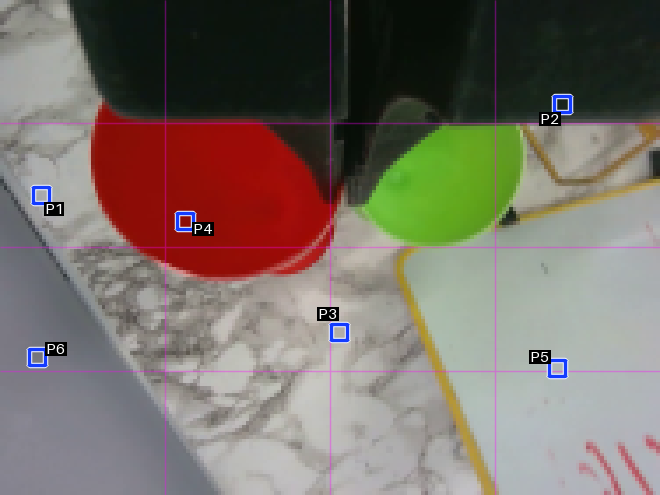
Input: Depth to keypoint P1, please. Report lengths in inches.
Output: 14.0
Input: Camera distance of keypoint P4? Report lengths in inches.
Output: 6.5
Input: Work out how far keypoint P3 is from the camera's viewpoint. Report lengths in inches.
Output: 14.5
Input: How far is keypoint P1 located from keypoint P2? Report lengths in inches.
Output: 16.7
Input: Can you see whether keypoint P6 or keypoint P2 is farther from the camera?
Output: keypoint P6
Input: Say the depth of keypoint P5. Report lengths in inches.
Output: 9.5
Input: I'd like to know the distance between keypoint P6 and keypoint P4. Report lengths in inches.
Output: 10.4
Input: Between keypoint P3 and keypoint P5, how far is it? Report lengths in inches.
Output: 7.0
